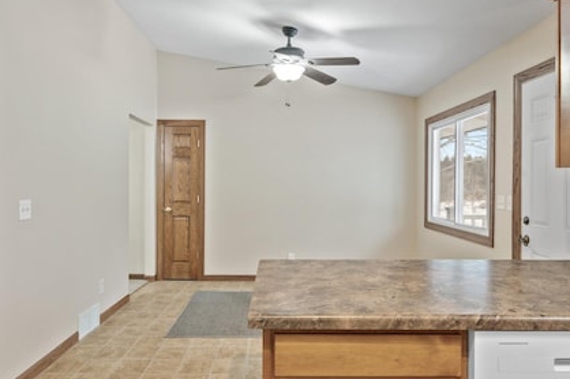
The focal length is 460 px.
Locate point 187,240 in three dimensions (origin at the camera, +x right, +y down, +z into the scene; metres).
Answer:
(-1.24, 0.66, 5.95)

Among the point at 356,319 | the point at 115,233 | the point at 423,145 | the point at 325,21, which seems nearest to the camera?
the point at 356,319

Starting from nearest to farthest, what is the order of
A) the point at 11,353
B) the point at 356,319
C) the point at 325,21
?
1. the point at 356,319
2. the point at 11,353
3. the point at 325,21

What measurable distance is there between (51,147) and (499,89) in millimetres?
3472

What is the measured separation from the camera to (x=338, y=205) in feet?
19.6

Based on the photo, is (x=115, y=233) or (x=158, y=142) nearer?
(x=115, y=233)

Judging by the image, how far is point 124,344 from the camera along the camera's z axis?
144 inches

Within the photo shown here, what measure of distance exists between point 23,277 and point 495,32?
3702mm

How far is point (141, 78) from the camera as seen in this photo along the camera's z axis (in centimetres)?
535

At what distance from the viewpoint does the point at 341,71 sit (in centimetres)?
535

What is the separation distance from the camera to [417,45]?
406 centimetres

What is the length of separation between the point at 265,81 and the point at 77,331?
2.78 meters

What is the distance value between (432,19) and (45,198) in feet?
10.1

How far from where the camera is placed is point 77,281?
12.2 feet

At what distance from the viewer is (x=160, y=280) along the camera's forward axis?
593 centimetres

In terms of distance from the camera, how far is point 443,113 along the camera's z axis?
16.4ft

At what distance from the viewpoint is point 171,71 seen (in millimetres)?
5954

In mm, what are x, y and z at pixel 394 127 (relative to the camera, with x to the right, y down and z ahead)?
(1432, -806, 5948)

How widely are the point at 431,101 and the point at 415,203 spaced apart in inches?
53.5

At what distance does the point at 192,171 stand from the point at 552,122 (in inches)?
164

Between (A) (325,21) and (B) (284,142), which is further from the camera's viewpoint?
(B) (284,142)

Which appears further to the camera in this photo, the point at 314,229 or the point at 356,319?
the point at 314,229

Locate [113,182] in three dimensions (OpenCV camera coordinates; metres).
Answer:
(-1.65, -0.07, 4.53)
